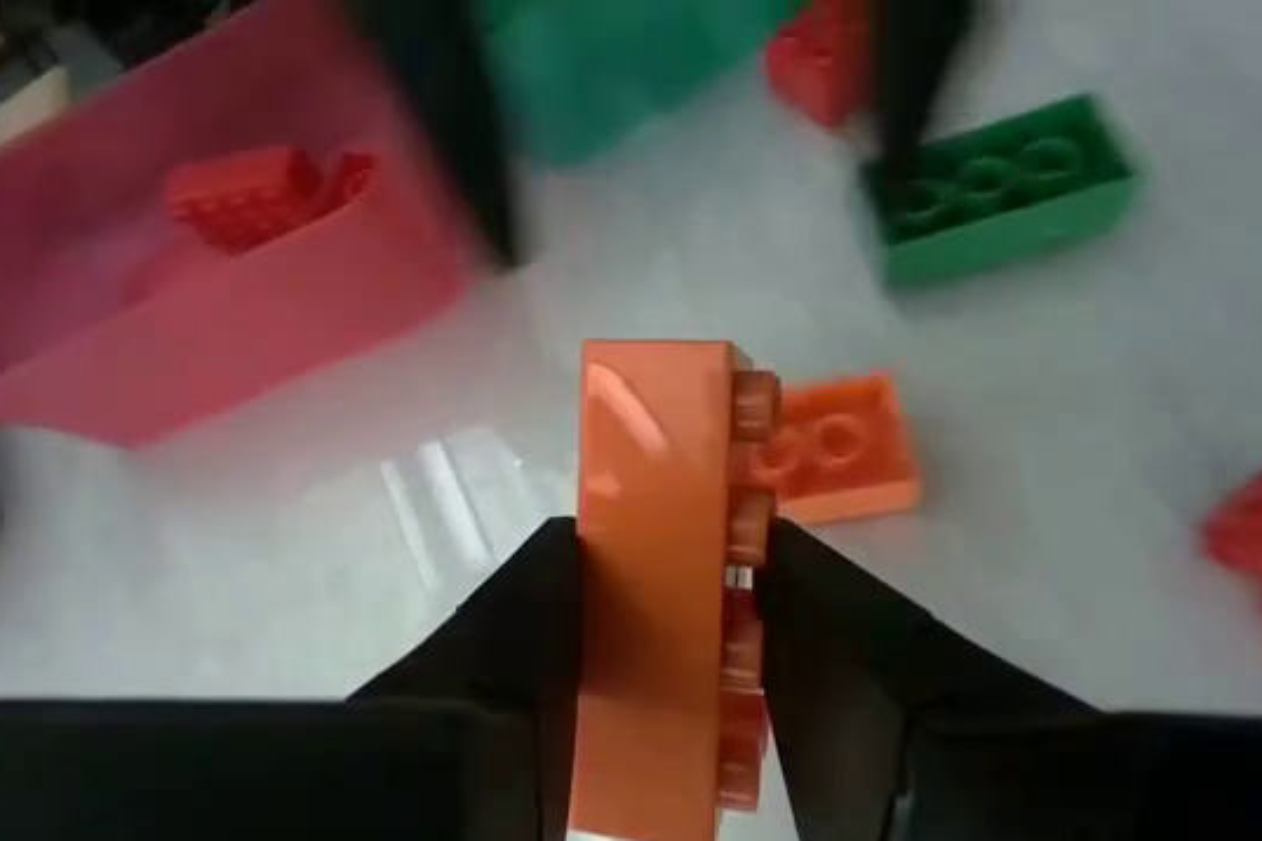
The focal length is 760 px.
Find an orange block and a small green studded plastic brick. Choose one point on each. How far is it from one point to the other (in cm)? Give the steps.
Orange block: pixel (837, 466), depth ≈ 18.6 cm
Small green studded plastic brick: pixel (1021, 189), depth ≈ 20.3 cm
Offset in the image plane ≈ 9.2 cm
Depth offset = 20.3 - 18.6 = 1.7 cm
Total distance = √(offset in the image plane² + depth offset²) = √(9.2² + 1.7²) = 9.4 cm
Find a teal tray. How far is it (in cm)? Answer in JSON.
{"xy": [602, 62], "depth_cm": 25.4}
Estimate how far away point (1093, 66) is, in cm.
23.2
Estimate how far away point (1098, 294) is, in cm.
20.5
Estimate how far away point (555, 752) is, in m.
0.078
